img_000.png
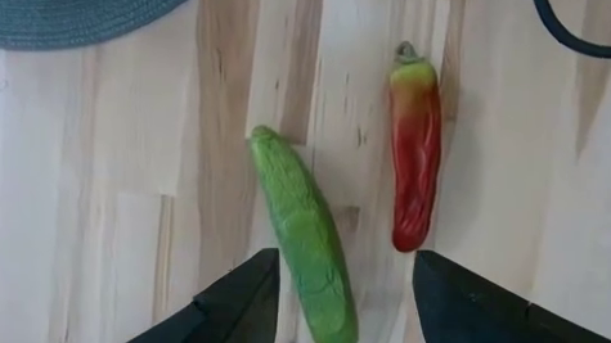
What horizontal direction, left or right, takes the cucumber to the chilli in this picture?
Right.
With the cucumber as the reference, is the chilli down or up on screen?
Up.
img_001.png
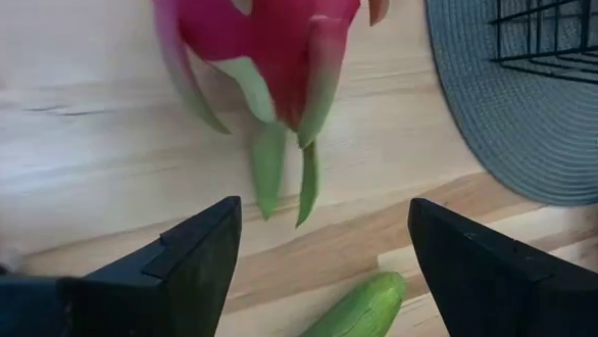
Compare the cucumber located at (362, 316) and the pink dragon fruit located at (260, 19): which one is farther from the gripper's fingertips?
The cucumber.
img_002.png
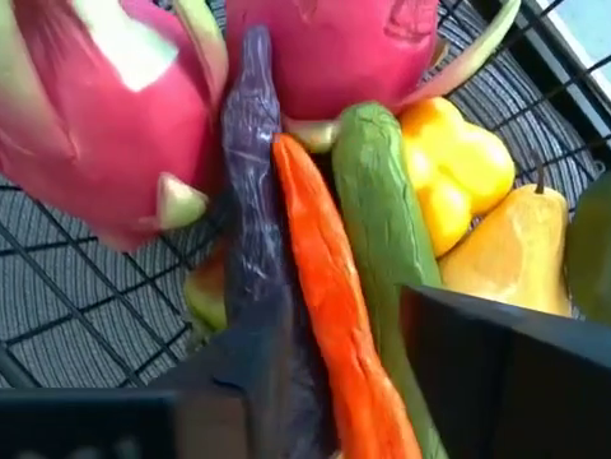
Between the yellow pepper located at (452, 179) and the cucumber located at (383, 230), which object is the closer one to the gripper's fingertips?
The cucumber.
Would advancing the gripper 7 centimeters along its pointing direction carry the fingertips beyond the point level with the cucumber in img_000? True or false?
False.
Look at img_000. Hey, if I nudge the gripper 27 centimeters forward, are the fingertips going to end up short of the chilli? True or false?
False.
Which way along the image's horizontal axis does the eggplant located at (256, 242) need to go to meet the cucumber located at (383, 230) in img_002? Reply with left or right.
Right.
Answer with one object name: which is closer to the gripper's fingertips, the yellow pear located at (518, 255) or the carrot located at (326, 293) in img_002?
The carrot.
